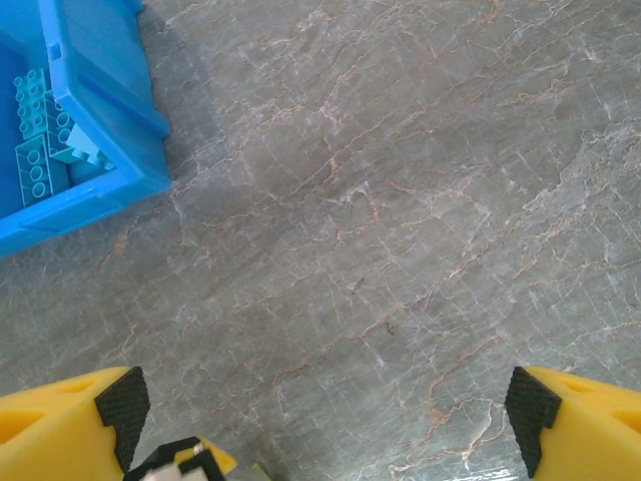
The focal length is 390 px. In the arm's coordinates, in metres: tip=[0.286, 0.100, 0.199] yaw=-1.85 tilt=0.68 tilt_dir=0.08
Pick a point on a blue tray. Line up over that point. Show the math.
Blue tray: at (85, 45)
Spot straight below the gripper: (398, 333)
Offset right in the picture ≈ -0.196 m
Offset up in the picture ≈ 0.194 m
Picture right, in the arm's axes = (cos(yaw), sin(yaw)) = (cos(-1.85), sin(-1.85)) = (-0.276, -0.961)
Picture up, in the arm's axes = (-sin(yaw), cos(yaw)) = (0.961, -0.276)
Move = offset right × picture right + offset up × picture up = -0.196 × (-0.276, -0.961) + 0.194 × (0.961, -0.276) = (0.241, 0.135) m
New position = tip + move = (0.286, 0.100) + (0.241, 0.135) = (0.527, 0.235) m
Length of the move = √(0.241² + 0.135²) = 0.276 m
Lined up before the move (within 0.02 m)? 0.276 ≥ 0.02, so no
